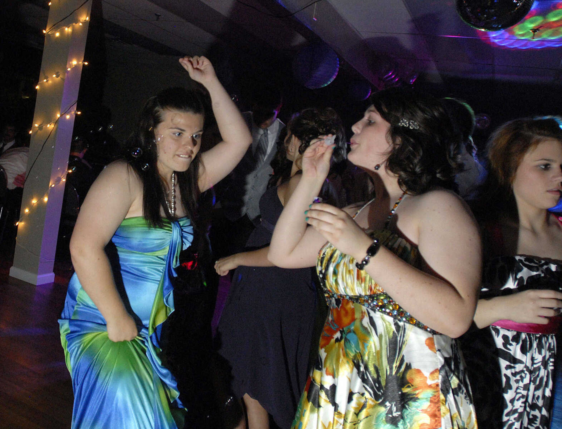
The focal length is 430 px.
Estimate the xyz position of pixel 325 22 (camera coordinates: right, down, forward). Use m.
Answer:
(0.58, -2.47, 5.55)

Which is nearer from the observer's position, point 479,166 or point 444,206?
point 444,206

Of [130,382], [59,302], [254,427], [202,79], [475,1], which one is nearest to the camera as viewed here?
[130,382]

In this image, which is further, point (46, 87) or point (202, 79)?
point (46, 87)

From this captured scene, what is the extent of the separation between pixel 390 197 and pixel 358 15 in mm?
4472

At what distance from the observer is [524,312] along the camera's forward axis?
4.25 ft

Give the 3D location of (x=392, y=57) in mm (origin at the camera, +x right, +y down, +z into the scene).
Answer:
(1699, -2377, 6555)

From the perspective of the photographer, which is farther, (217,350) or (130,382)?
(217,350)

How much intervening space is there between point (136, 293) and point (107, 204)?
353 millimetres

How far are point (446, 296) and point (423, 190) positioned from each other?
0.37 metres

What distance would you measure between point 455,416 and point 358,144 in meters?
0.79

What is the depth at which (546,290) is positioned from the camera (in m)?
1.28

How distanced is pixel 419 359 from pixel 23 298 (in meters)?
3.69

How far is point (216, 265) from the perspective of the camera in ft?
6.88

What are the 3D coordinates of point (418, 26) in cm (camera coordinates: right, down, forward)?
(160, -218, 501)

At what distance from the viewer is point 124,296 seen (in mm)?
1527

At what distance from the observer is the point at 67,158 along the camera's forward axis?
165 inches

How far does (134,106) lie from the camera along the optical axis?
9.25m

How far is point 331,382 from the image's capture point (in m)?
1.21

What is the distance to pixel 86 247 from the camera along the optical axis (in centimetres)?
135

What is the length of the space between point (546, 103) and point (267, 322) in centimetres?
707

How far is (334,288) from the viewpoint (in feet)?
4.08

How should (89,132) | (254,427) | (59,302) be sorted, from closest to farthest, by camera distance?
1. (254,427)
2. (59,302)
3. (89,132)
